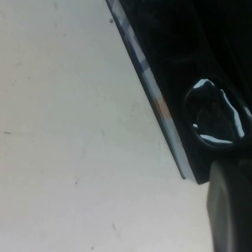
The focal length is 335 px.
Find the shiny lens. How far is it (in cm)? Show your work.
Location: (219, 115)
Edges: (194, 84), (238, 142)
Size in pixels = √((238 − 194)² + (142 − 84)²) = 73 px
Real size ≈ 5.2 cm
Distance = focal length × real size / size in pixels = 335 × 5.2 / 73 = 23.9 cm
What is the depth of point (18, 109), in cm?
27.1
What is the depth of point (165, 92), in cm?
24.7
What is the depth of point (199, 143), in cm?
24.4
